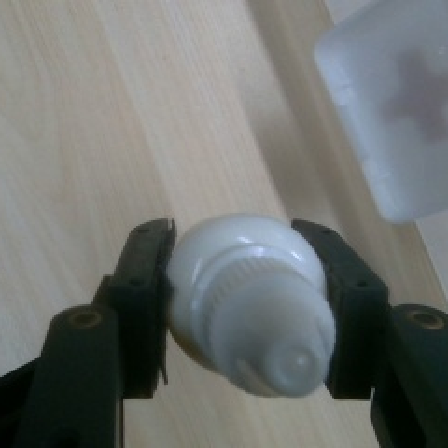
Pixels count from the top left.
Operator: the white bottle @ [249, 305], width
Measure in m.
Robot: My estimate is 0.031 m.
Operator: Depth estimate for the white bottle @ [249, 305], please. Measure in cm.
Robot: Close to 6.6 cm.
